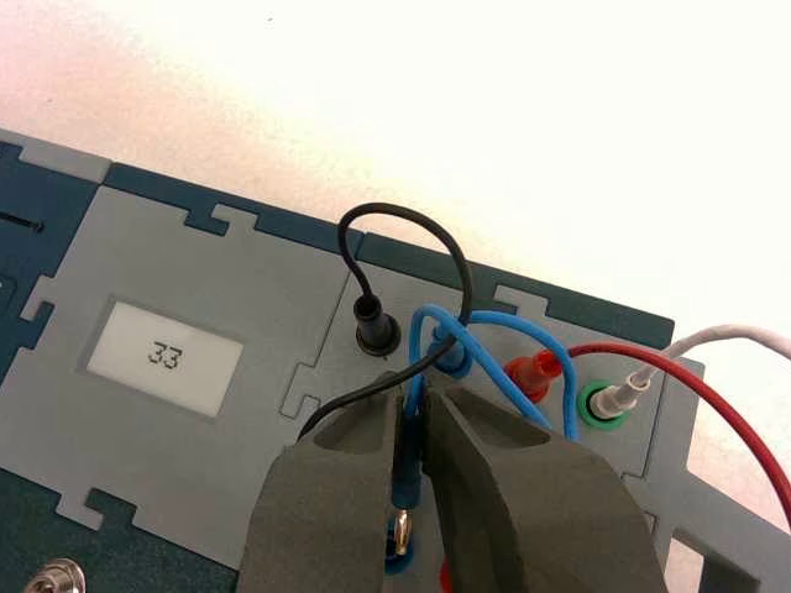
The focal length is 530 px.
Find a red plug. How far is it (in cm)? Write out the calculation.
Position in the image: (538, 370)
Edge pixels: (522, 355), (550, 387)
Apparent size = √((550 − 522)² + (387 − 355)²) = 43 px
True size ≈ 1.2 cm
Depth = focal length × true size ÷ apparent size = 530 × 1.2 ÷ 43 = 14.8 cm
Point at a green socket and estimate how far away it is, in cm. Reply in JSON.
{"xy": [587, 414], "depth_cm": 15.2}
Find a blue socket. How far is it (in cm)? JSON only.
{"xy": [407, 555], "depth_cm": 14.8}
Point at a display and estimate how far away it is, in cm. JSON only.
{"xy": [164, 357], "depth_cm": 17.4}
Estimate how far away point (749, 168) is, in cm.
26.3
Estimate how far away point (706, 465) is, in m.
0.228
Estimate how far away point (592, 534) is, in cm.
7.0
